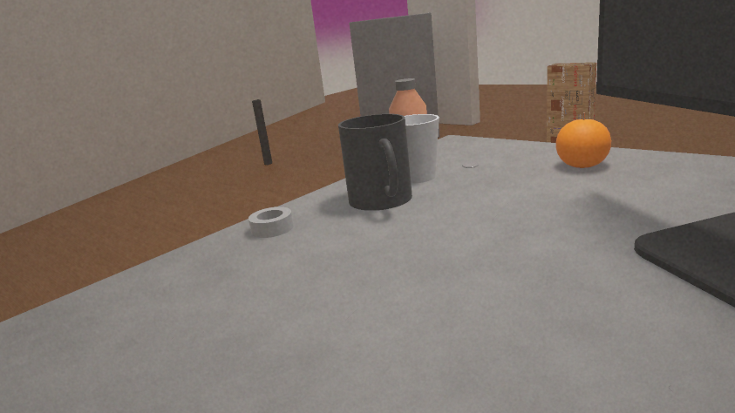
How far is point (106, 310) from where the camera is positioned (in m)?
0.49

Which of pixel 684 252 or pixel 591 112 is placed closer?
pixel 684 252

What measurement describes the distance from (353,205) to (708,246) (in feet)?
1.27

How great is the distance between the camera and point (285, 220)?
24.08 inches

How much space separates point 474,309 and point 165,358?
0.25 meters

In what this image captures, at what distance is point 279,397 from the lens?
343 millimetres

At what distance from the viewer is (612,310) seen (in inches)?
15.37

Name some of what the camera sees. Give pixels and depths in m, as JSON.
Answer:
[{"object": "mug", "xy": [372, 161], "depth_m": 0.627}, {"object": "cup", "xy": [422, 145], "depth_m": 0.708}]

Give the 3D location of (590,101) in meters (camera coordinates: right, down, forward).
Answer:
(1.078, -0.508, 2.468)

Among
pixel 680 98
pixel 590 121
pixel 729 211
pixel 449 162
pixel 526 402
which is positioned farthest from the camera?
pixel 449 162

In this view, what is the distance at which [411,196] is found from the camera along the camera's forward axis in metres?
0.68

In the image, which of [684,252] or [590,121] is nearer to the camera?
[684,252]

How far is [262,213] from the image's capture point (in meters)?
0.64

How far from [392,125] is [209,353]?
1.123ft

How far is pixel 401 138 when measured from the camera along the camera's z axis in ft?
2.08

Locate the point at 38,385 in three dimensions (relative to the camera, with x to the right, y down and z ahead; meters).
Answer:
(-0.248, 0.135, 0.388)

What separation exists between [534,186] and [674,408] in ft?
1.30

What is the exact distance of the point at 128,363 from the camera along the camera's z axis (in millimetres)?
401
